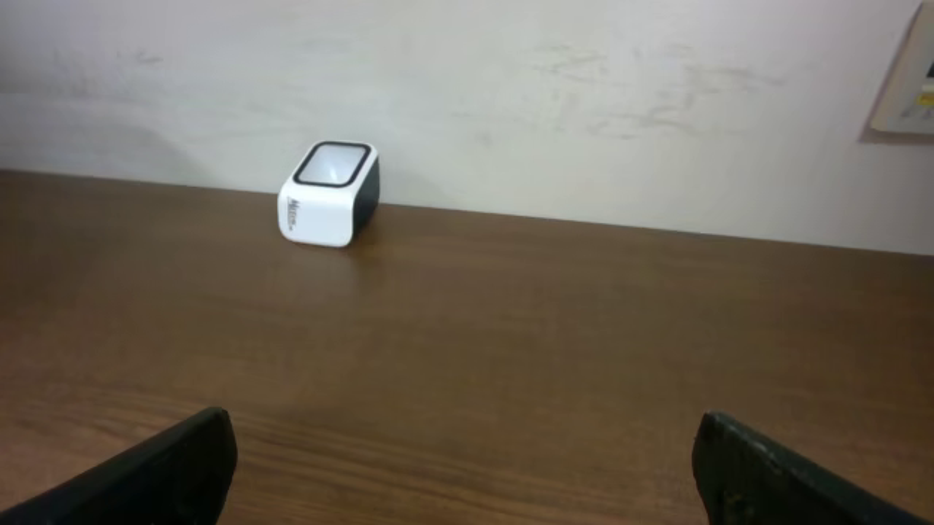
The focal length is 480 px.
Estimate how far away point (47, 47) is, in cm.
63.8
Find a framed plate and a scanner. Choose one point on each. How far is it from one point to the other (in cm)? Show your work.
Framed plate: pixel (909, 73), depth: about 47.1 cm
Scanner: pixel (329, 193), depth: about 52.2 cm
Offset across the image: about 60.6 cm
Depth offset = 52.2 - 47.1 = 5.1 cm
Straight-line distance = sqrt(offset across the image^2 + depth offset^2) = sqrt(60.6^2 + 5.1^2) = 60.8 cm
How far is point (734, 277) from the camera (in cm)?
51.1
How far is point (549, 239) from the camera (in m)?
0.58
